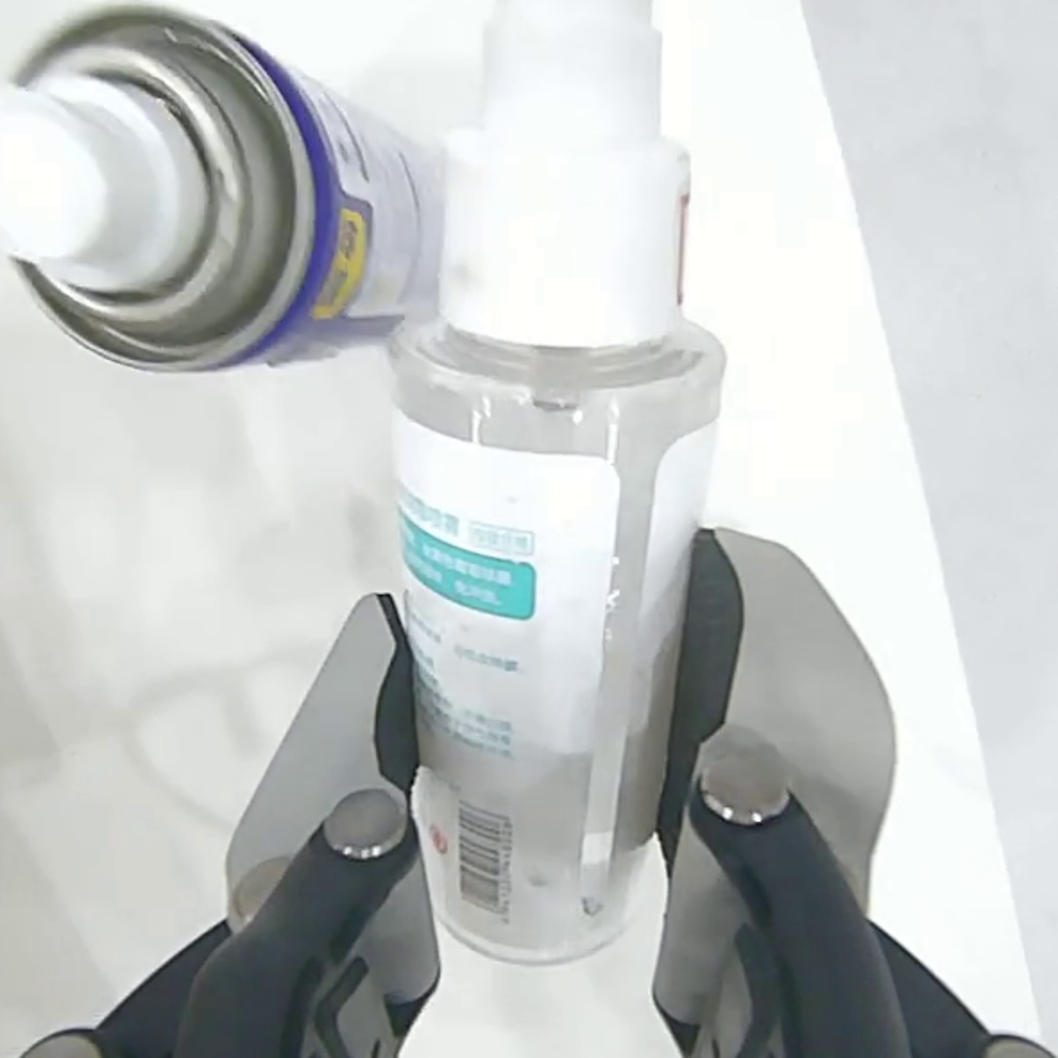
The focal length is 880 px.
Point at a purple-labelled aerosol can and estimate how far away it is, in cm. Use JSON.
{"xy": [196, 206], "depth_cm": 10.2}
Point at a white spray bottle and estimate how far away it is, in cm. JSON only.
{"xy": [561, 383], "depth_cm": 8.5}
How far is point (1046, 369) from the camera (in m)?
0.665
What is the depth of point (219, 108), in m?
0.105
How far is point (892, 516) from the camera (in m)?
0.201
